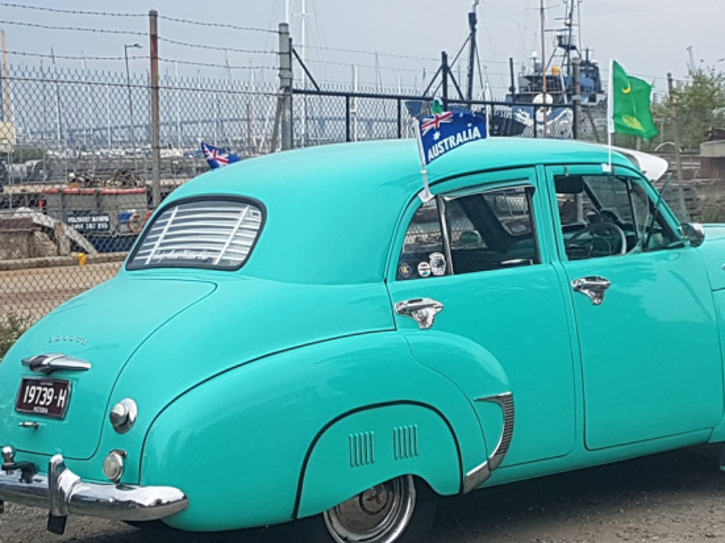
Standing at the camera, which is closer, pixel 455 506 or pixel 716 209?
pixel 455 506

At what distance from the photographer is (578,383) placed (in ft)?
20.0

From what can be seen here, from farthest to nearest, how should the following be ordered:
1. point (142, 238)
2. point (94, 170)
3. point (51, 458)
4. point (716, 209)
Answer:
point (716, 209)
point (94, 170)
point (142, 238)
point (51, 458)

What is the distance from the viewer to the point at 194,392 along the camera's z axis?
5152 millimetres

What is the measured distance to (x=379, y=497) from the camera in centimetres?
563

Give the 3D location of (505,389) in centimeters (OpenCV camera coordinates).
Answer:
(60, 49, 581)

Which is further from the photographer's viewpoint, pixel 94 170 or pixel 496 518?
pixel 94 170

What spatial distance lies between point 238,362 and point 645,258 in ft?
7.18

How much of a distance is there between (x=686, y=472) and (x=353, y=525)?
2464 mm

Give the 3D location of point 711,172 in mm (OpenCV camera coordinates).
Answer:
(5142, -1458, 20365)

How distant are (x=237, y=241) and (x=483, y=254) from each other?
1.06 metres

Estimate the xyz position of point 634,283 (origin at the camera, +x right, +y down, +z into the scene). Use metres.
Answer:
(1.25, 0.05, 6.36)

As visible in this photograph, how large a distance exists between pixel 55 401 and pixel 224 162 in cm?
304

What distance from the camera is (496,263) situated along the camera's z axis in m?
6.09

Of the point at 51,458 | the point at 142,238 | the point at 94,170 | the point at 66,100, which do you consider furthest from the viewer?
the point at 94,170

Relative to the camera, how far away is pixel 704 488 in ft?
22.9

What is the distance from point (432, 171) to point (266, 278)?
92 centimetres

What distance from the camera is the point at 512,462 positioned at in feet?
19.5

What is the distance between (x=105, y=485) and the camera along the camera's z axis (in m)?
5.15

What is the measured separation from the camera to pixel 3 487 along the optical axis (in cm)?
555

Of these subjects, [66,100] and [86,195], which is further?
[86,195]

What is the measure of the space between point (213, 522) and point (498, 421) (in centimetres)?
131

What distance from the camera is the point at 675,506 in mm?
6614
